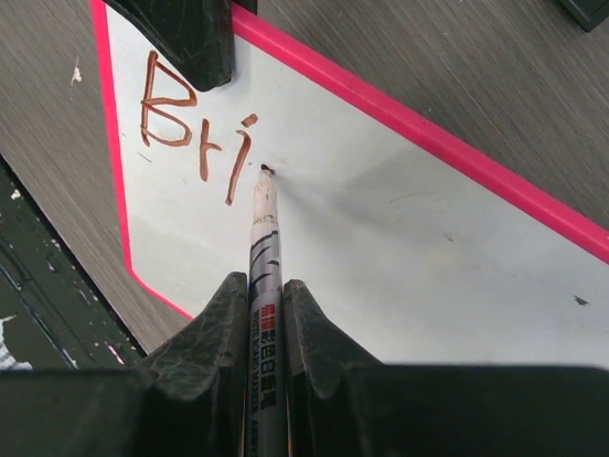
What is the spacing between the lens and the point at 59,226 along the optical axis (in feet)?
1.31

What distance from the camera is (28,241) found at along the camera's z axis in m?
0.40

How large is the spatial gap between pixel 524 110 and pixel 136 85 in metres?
0.28

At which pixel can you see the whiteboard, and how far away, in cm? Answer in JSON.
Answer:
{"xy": [455, 279], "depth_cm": 17.4}

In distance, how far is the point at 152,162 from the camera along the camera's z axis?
0.22 metres

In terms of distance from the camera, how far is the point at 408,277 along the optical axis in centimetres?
18.7

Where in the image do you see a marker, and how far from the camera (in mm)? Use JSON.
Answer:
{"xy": [265, 224], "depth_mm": 155}

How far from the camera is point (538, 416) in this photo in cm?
3.3

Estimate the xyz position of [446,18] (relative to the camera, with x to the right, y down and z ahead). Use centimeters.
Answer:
(10.0, -15.0, 34.5)

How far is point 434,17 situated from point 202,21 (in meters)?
0.27

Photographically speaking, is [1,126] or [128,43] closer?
[128,43]

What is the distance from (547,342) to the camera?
0.17 m

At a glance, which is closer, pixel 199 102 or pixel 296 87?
pixel 296 87

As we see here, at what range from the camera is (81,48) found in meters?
0.38

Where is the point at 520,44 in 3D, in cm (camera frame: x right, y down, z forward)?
(15.0, -12.9, 34.1)

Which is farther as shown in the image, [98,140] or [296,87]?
[98,140]

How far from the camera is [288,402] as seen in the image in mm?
100

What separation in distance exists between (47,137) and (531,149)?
382mm

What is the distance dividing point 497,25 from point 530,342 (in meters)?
0.25
